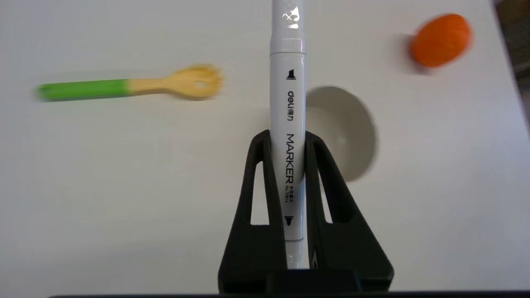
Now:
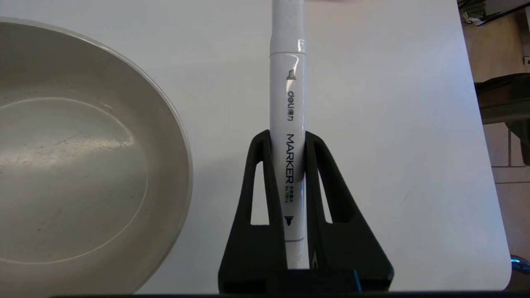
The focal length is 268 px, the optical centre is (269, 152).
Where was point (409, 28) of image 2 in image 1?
[473, 90]
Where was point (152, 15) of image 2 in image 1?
[342, 81]
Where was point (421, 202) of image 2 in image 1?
[482, 202]
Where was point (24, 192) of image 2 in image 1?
hidden
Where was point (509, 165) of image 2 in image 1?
out of view
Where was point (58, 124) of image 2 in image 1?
[315, 122]
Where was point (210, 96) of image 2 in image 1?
hidden
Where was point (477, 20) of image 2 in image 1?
out of view
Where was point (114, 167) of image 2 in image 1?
[331, 142]
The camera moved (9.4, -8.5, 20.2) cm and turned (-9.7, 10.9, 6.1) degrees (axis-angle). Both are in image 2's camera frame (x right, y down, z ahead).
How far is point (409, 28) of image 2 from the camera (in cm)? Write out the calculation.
In image 1: (473, 90)
Lens distortion: small
With the camera's turn undone = (473, 90) rotated by (9.7, -10.9, -6.1) degrees = (402, 32)
Disparity in x = 402 - 409 = -7 px, too small to triangulate
Estimated depth ≈ 31.4 cm
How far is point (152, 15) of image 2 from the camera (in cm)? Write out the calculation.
In image 1: (342, 81)
Lens distortion: small
With the camera's turn undone = (342, 81) rotated by (9.7, -10.9, -6.1) degrees = (282, 28)
Disparity in x = 282 - 152 = 130 px
Pixels from centre = 282 - 269 = 13 px
Depth = (focal length * move right - pixels from centre * move ahead) / disparity = (268 * 9.4 - 13 * 20.2) / 130 = (2519.2 - 262.6) / 130 = 2256.6 / 130 = 17.4 cm
